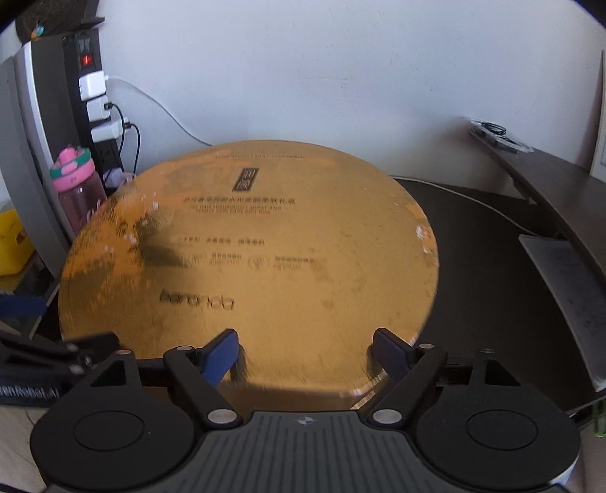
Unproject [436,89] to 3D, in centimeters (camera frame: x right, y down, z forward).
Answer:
(22.3, -30.4, 37.8)

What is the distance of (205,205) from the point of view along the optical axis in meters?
0.250

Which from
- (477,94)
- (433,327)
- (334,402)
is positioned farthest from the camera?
(477,94)

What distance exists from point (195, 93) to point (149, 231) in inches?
13.92

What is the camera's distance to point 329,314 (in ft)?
0.561

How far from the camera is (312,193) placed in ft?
0.858

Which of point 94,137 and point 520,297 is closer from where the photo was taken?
point 520,297

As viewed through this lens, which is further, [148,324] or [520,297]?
[520,297]

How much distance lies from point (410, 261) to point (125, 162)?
2.058 ft

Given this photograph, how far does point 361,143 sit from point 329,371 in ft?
1.439

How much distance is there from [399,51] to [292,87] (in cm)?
19.6

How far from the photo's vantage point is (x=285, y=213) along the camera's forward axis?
0.240 meters

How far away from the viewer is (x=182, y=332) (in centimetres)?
16.0

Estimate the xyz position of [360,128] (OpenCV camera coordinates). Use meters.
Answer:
(0.095, -0.243, 0.452)

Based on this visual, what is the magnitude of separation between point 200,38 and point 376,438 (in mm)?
561

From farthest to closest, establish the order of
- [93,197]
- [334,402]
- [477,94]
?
[477,94]
[93,197]
[334,402]

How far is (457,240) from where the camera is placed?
0.367 meters

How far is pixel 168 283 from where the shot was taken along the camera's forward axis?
0.186 m

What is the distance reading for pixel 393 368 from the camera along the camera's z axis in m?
0.110

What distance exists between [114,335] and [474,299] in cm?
35.1

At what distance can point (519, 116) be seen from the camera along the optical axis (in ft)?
1.205

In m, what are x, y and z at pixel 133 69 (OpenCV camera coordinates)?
(-0.338, -0.385, 0.372)

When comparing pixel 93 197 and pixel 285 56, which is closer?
pixel 93 197
